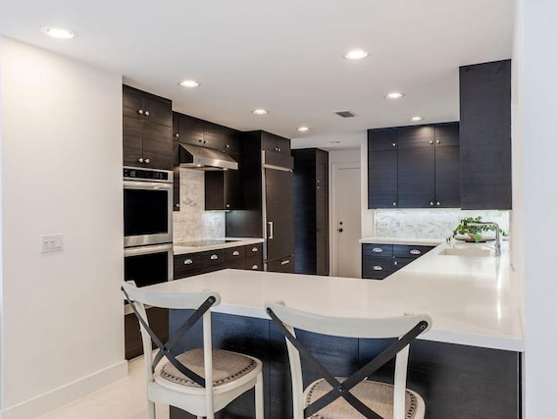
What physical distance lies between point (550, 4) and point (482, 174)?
168 centimetres

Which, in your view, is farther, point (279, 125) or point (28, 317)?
point (279, 125)

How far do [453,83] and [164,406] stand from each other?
3.37m

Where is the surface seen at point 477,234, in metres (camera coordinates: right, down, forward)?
(2.27, 0.28, 4.96)

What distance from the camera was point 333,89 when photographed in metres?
3.83

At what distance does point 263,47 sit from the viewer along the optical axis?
279 centimetres

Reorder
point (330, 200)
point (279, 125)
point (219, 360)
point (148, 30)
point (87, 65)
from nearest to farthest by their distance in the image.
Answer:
point (219, 360), point (148, 30), point (87, 65), point (279, 125), point (330, 200)

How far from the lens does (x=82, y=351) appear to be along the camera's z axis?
9.87 ft

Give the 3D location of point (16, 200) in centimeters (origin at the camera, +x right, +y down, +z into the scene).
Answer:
(-161, -5, 261)

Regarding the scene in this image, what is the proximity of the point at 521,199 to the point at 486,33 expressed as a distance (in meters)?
1.45

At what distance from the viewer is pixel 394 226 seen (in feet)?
20.3

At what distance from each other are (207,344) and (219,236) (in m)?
4.15

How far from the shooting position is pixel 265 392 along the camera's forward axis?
2040 mm

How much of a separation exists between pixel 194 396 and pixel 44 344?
62.8 inches

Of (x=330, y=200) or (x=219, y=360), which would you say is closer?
(x=219, y=360)

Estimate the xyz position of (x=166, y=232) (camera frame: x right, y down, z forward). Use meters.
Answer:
(-1.02, 0.20, 3.88)

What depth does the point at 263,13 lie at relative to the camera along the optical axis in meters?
2.29

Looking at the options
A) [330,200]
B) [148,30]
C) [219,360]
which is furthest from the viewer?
[330,200]

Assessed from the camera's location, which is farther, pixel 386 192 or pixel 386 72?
pixel 386 192

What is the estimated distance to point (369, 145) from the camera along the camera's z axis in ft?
19.8

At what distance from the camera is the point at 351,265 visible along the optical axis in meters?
8.19

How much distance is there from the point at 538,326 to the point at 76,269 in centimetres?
275

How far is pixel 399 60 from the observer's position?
3076mm
